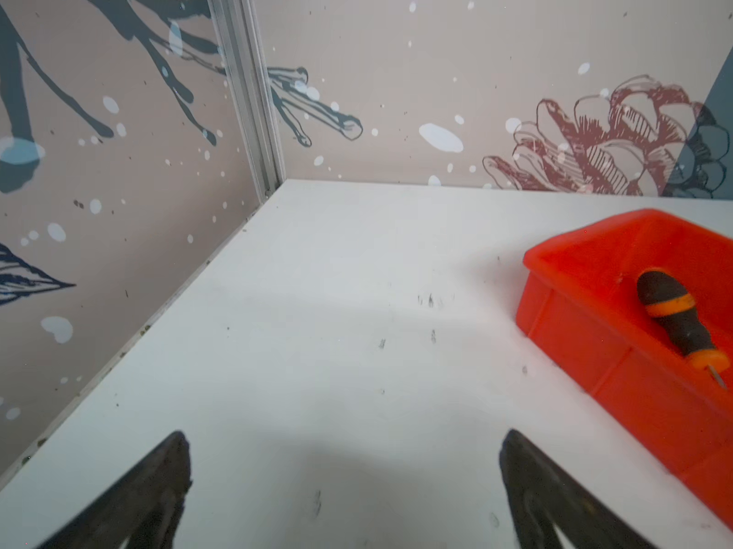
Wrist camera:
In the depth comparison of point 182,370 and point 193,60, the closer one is point 182,370.
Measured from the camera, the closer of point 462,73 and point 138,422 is point 138,422.
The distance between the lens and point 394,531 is 16 centimetres.
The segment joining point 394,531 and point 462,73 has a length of 44 centimetres.
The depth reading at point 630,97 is 38 centimetres.
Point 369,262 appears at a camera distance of 32 centimetres.
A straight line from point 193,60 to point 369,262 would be 31 centimetres long.
